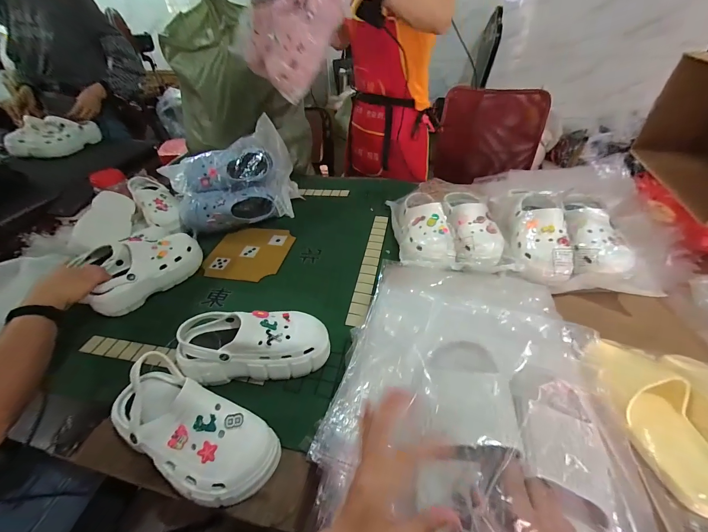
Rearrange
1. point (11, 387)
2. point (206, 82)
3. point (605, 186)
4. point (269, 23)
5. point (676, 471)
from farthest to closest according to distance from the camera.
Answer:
point (206, 82), point (605, 186), point (269, 23), point (11, 387), point (676, 471)

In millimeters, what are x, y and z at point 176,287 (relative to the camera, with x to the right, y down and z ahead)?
(-418, 51, 730)

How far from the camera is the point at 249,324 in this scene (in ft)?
1.617

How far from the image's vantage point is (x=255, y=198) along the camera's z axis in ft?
2.723

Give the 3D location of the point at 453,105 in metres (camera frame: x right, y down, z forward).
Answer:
(0.458, -0.736, 1.424)

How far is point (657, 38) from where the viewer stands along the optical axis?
1.750 meters

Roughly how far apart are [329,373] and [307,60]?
67.7cm

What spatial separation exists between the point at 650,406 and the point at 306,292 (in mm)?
735

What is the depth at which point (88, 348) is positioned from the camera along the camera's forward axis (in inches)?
23.47

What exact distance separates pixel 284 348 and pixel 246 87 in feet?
2.886

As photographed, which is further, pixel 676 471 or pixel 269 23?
pixel 269 23

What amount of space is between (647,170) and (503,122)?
2.341 feet

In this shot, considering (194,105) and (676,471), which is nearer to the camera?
(676,471)

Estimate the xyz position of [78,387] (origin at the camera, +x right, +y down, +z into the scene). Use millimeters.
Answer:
(-478, 211, 537)

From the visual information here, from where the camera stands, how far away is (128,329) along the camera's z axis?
0.648m

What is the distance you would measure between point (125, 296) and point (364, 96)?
2.805ft

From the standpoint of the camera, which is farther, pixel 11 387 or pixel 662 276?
pixel 662 276

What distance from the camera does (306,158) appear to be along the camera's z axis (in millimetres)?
1283

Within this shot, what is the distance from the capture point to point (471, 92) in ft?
4.531

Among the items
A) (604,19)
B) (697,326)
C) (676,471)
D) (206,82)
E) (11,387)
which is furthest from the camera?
(604,19)

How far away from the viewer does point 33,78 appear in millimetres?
1241

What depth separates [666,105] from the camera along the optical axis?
29.34 inches

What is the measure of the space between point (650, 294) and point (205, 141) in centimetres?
130.0
